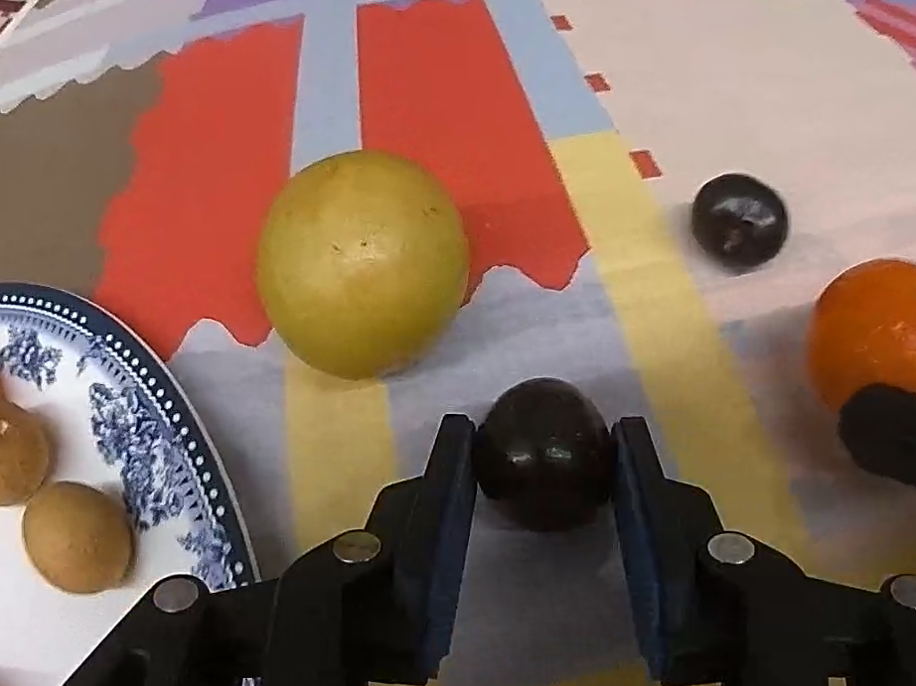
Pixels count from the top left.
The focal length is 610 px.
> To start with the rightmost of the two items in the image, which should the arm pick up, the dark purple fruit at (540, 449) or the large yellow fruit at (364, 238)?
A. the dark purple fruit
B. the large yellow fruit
A
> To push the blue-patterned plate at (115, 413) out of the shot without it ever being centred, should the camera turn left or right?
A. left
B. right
B
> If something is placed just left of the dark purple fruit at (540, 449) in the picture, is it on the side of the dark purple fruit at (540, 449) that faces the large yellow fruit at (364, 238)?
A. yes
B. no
A
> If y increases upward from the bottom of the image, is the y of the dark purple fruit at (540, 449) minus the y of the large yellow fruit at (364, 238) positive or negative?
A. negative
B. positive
A
